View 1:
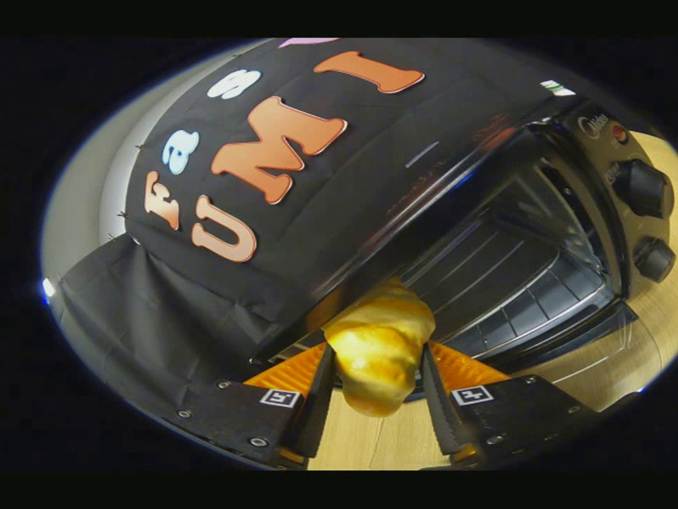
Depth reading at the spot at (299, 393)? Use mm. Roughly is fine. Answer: 70
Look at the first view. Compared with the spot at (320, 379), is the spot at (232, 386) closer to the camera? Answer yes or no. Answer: Yes
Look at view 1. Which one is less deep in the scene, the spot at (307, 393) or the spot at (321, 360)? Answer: spot at (307, 393)
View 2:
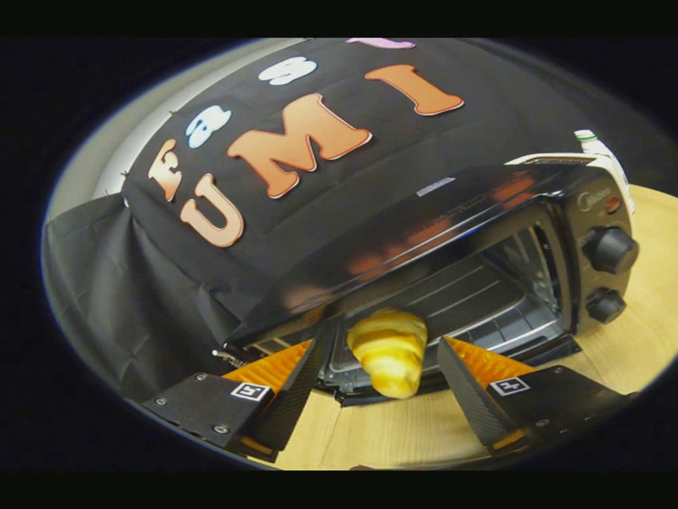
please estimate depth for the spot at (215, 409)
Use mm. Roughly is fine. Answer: 44
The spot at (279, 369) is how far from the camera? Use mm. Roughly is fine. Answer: 98
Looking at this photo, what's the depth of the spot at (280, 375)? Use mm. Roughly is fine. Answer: 91
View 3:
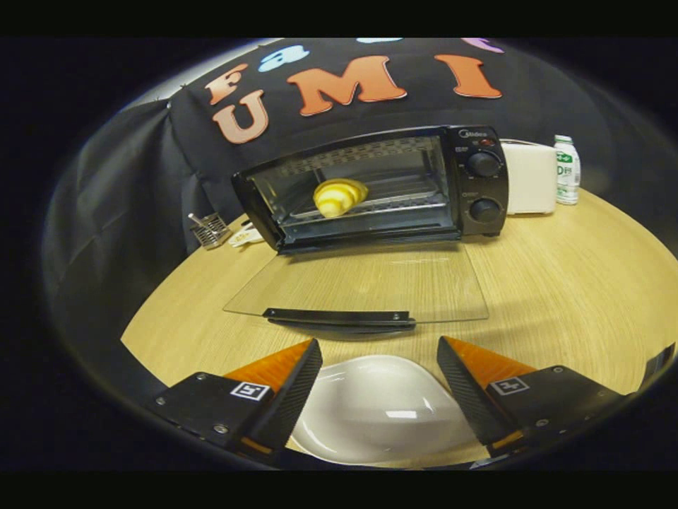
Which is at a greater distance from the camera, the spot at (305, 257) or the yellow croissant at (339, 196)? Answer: spot at (305, 257)
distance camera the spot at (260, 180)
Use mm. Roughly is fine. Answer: 300
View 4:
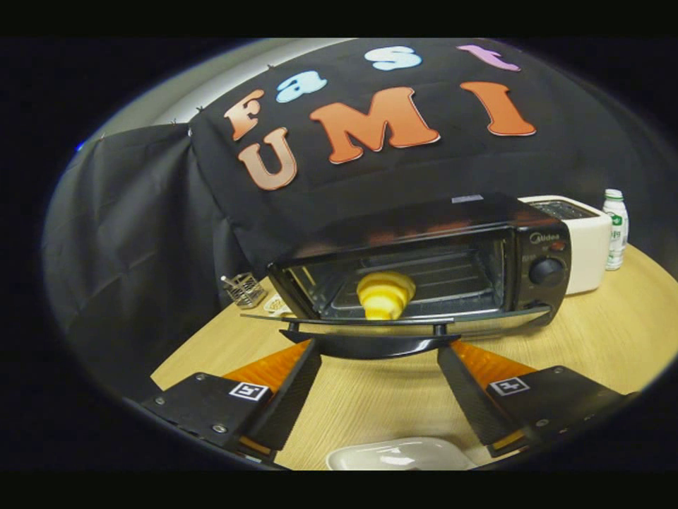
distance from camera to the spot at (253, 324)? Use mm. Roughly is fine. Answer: 507
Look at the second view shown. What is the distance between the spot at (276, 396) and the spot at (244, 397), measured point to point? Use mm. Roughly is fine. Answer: 18
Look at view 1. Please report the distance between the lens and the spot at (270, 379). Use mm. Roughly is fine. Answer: 85
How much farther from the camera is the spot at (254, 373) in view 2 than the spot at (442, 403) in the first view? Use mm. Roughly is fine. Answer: 31
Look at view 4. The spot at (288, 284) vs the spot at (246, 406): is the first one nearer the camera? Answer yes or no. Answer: No
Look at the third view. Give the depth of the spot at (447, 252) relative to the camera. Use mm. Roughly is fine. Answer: 265
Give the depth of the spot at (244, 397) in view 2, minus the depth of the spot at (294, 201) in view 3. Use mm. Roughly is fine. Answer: -350
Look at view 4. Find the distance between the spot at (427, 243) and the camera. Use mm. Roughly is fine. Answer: 183
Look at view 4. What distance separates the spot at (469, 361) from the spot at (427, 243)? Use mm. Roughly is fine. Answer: 124
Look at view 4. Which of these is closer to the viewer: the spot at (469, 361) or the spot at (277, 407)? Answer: spot at (277, 407)
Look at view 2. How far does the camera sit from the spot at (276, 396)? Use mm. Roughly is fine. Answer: 71
